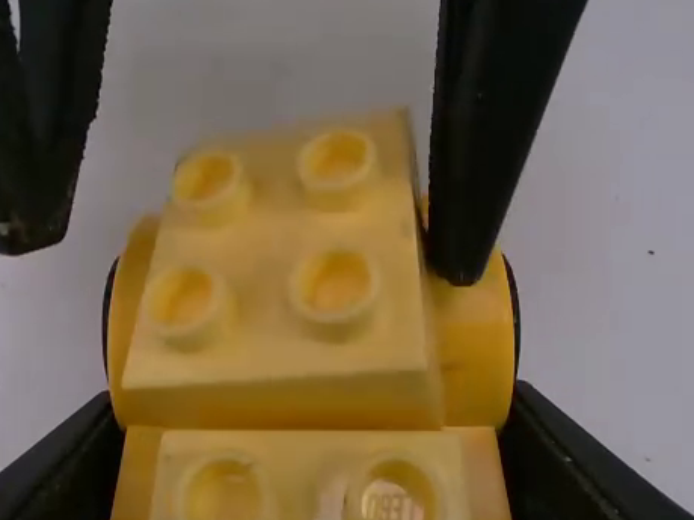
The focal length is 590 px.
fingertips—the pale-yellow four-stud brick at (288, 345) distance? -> ~3.8 centimetres
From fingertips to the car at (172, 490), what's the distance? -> ~3.7 centimetres
